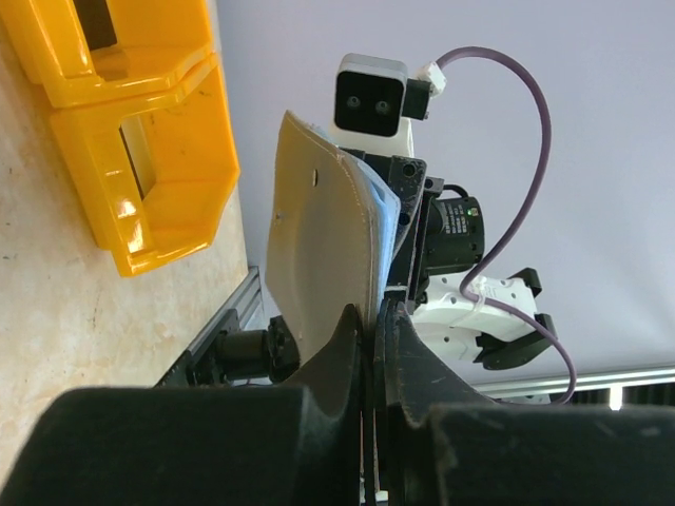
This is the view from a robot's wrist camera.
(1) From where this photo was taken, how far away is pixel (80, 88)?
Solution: 27.4 centimetres
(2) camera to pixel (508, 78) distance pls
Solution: 79.8 centimetres
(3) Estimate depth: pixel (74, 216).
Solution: 33.0 centimetres
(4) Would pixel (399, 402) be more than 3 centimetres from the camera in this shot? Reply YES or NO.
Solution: YES
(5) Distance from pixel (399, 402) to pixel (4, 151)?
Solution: 28.9 centimetres
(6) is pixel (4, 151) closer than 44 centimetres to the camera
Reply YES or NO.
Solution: YES
